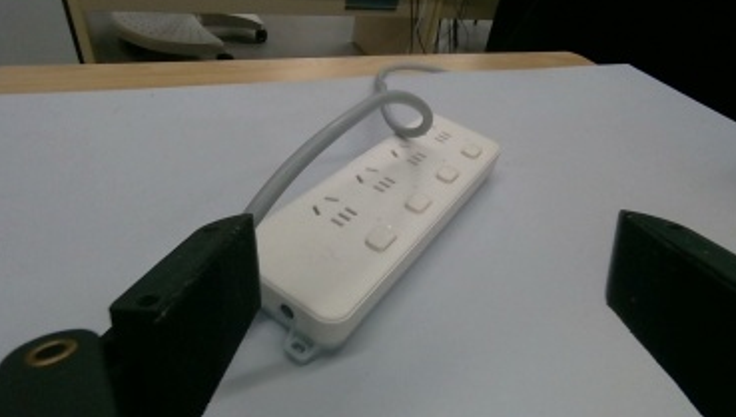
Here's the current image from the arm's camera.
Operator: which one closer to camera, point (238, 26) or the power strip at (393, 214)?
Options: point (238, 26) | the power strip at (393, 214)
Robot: the power strip at (393, 214)
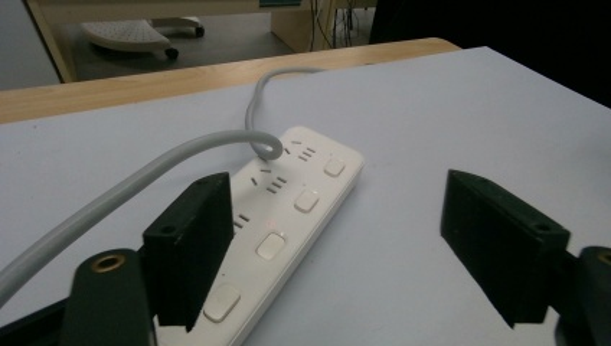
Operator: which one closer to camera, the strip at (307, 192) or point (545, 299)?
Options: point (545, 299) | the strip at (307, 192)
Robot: point (545, 299)
